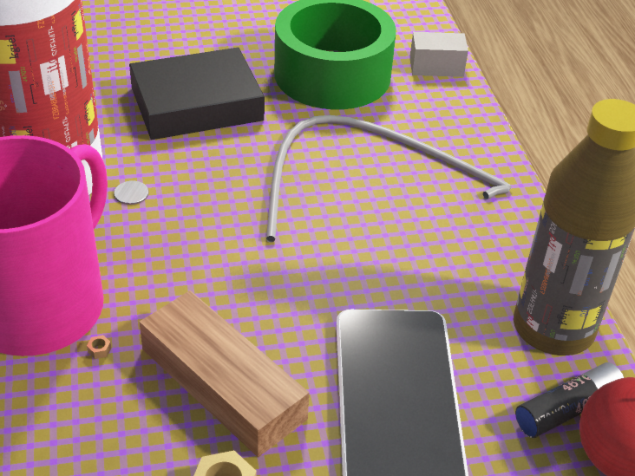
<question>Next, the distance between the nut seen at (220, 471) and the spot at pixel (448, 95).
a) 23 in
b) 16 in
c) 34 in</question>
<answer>b</answer>
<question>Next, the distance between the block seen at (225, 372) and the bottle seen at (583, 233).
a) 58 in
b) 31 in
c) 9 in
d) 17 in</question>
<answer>c</answer>
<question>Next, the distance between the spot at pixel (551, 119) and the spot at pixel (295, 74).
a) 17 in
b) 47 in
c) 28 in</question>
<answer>b</answer>
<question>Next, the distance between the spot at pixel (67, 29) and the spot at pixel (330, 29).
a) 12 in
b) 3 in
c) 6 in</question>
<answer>a</answer>
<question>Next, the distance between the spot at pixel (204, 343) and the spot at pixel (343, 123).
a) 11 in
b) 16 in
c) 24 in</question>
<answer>a</answer>
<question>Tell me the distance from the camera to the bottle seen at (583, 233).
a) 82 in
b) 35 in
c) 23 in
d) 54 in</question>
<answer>c</answer>
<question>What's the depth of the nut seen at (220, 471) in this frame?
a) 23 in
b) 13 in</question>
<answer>a</answer>
